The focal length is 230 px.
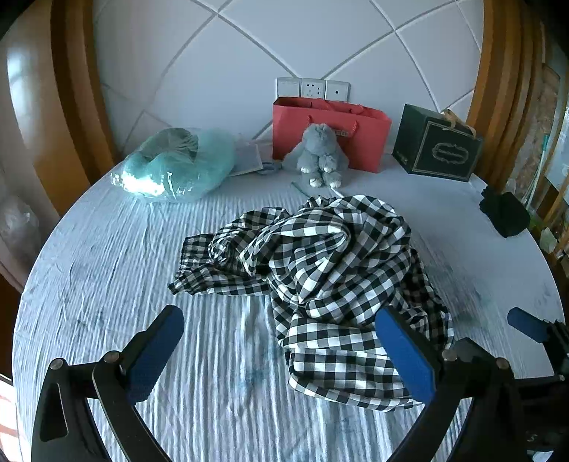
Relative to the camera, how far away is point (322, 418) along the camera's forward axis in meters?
0.194

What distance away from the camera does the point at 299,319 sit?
0.229 metres

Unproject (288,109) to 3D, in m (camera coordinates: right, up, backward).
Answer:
(0.010, 0.285, -0.486)

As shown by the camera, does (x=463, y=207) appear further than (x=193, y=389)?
Yes

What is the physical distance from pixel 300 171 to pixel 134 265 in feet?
1.335

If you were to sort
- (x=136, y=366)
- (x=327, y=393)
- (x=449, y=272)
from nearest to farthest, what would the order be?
(x=136, y=366) < (x=327, y=393) < (x=449, y=272)

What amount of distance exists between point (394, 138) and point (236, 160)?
0.635 meters

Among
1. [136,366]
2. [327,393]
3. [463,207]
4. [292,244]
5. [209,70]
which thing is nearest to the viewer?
[136,366]

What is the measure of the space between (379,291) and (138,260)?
377 mm

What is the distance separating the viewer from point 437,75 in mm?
664

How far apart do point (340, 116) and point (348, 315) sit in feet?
1.459

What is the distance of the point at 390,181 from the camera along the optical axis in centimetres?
54.8

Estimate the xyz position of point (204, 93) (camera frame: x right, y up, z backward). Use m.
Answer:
(-0.286, 0.500, -0.687)

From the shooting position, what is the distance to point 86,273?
0.309 m

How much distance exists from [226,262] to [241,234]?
0.050 metres

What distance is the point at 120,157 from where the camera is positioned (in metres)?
0.760

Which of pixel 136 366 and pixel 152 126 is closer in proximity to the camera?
pixel 136 366

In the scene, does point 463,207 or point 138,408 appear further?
point 463,207

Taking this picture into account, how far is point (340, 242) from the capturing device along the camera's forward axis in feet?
0.720

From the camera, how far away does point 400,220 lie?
0.207 m

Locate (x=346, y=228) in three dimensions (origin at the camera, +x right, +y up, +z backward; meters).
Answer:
(0.055, 0.002, -0.198)

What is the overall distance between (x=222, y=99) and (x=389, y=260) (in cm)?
78.0

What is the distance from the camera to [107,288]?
29.4 cm
